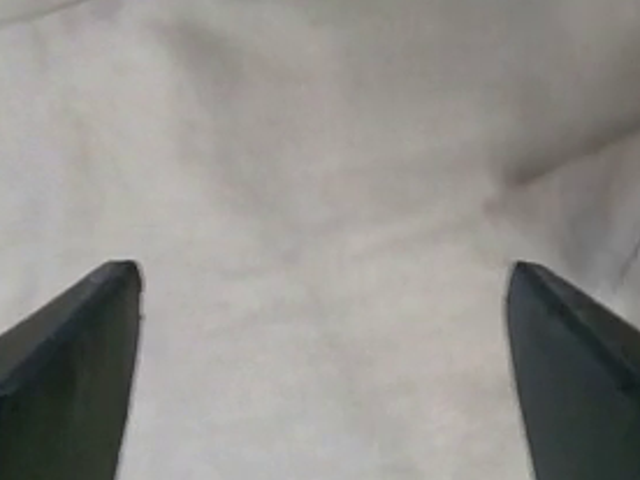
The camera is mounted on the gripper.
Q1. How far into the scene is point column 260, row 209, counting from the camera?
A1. 208 millimetres

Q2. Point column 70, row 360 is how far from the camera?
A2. 112 millimetres

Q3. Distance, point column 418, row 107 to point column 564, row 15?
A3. 34 millimetres

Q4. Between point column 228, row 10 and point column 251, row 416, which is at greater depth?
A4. point column 251, row 416

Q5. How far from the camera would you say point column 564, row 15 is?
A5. 158 millimetres

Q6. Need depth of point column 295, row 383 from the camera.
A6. 229 millimetres

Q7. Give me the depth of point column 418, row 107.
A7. 178 millimetres

